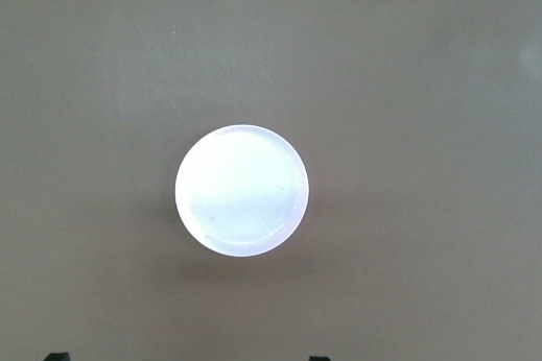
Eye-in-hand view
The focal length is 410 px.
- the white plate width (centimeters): 18.6
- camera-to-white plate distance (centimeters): 57.1
